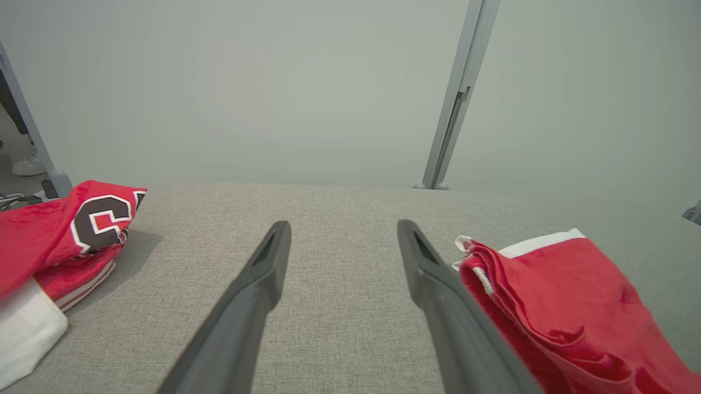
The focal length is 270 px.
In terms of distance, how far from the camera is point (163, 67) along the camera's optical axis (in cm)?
55.7

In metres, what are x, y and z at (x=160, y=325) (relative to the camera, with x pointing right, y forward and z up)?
(-0.144, 0.198, -0.088)

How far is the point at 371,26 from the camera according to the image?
0.555m

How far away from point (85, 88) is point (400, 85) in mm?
704

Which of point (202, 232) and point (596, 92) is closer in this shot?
point (202, 232)

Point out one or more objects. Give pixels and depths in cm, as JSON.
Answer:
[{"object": "garment", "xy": [569, 307], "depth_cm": 18.9}]

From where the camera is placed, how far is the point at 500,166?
765mm

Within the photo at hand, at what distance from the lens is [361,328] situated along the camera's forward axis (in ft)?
0.689

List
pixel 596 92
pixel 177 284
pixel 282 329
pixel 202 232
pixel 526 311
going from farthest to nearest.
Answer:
1. pixel 596 92
2. pixel 202 232
3. pixel 177 284
4. pixel 282 329
5. pixel 526 311

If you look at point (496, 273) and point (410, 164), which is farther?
point (410, 164)

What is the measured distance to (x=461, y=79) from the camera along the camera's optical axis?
2.078 feet

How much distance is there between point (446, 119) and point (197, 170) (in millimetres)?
649

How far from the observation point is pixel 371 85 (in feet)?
2.024

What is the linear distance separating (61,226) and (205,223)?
12.6 centimetres

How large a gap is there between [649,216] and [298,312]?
62.6 centimetres

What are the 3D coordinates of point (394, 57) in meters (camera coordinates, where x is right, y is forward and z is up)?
(0.097, 0.589, 0.339)

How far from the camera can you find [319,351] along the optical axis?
0.629 feet

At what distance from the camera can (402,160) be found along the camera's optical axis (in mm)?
724
